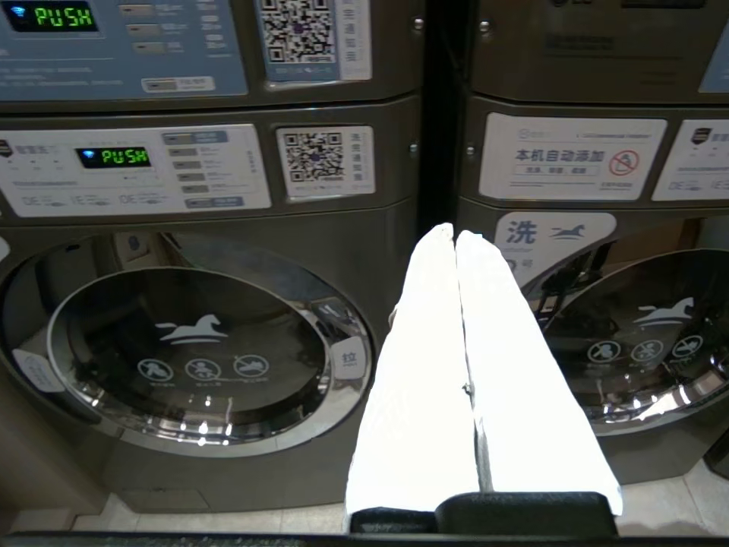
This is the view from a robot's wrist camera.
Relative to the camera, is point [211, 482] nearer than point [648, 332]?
No.
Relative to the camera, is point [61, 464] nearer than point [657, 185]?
No.
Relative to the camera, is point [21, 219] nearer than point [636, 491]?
Yes.
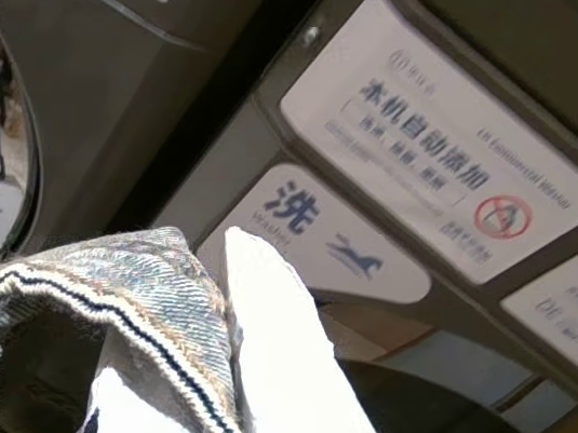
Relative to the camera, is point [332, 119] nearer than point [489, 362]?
Yes.
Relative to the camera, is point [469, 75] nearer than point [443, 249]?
Yes.
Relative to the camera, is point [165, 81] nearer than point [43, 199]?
Yes.
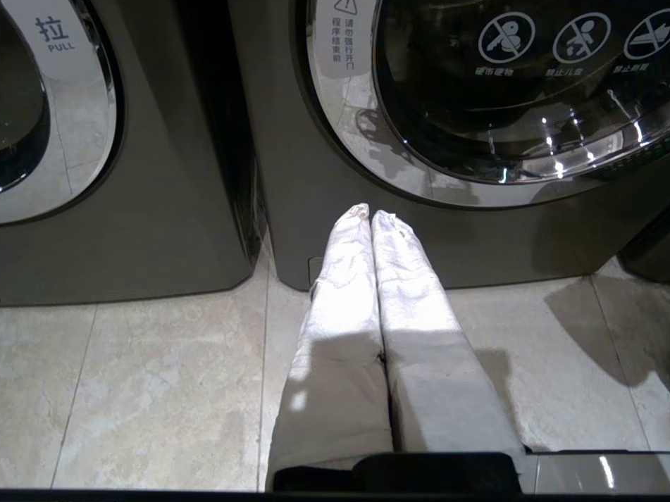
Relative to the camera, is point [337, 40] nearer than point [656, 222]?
Yes.
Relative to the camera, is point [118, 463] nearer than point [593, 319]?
Yes.
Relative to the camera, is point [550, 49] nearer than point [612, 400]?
Yes.
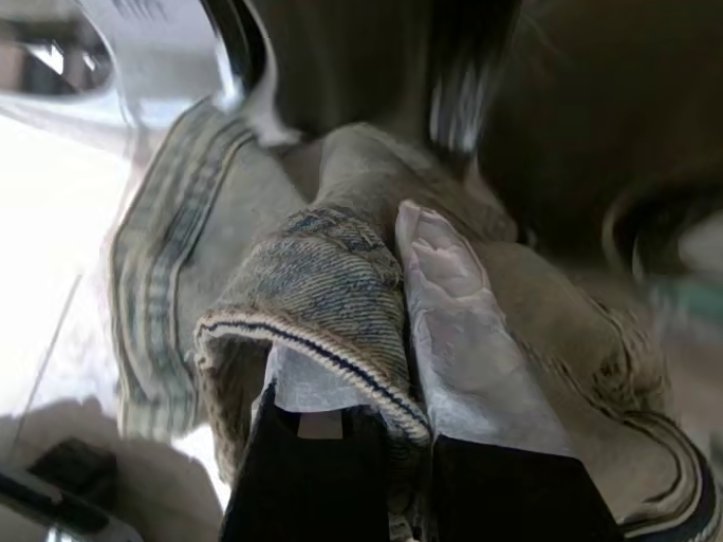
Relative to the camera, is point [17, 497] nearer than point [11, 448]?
Yes.
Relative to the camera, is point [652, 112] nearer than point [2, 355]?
Yes.
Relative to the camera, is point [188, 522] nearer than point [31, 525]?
No.
